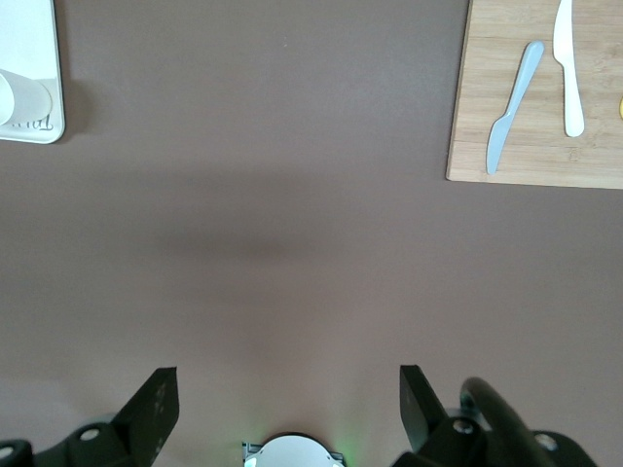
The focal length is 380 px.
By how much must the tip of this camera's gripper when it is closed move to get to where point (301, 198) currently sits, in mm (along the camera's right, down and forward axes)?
(-8, -115, 410)

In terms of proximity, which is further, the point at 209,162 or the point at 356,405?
the point at 356,405

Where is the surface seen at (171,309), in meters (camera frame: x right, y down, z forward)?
(-0.243, 0.128, 0.641)

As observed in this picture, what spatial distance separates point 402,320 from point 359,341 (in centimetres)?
8.1

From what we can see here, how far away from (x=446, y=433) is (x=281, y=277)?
1.702 feet

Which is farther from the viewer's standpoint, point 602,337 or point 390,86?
point 602,337

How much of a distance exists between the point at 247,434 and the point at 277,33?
0.688 m

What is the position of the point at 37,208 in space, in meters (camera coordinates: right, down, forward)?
(-0.446, -0.043, 0.601)

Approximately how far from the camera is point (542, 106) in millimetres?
512

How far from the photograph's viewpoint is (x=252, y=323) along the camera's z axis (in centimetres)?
64.0

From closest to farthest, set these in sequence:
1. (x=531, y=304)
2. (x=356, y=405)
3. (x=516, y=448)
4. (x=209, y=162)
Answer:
(x=516, y=448)
(x=209, y=162)
(x=531, y=304)
(x=356, y=405)

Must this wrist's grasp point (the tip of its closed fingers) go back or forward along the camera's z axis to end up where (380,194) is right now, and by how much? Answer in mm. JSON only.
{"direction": "forward", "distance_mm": 401}

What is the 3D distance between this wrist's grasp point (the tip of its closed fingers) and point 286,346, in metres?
0.506

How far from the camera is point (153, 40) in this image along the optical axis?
51.9 centimetres

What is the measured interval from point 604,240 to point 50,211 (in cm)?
86.9

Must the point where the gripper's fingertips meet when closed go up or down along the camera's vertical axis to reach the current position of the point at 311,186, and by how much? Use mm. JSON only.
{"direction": "up", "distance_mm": 133}

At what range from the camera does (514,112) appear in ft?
1.687

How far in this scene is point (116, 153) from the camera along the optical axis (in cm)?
56.8

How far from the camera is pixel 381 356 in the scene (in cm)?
64.5

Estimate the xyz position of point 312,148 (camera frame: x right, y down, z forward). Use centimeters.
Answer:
(-0.1, -12.7, 55.1)

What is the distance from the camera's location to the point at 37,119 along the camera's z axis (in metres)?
0.552

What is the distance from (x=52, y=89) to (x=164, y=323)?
40.0 centimetres

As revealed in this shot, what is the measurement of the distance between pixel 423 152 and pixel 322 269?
235 millimetres

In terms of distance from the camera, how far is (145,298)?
25.12 inches

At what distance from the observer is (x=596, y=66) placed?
49.5 cm

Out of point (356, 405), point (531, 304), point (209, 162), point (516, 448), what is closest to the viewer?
point (516, 448)

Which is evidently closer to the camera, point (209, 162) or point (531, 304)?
point (209, 162)
